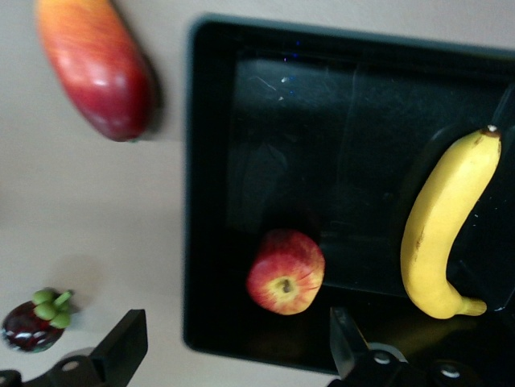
- lateral move to align with the dark purple mangosteen at pixel (36,322) (m; use signs: + is right): -0.24
- lateral move to align with the apple at pixel (286,272) (m; positive means right): +0.03
- lateral move to align with the banana at pixel (444,230) (m; count right as positive): +0.16
- the apple at pixel (286,272) forward distance from tips along the approach axis (m): 0.09
- camera depth of the banana at pixel (444,230) (m): 0.25
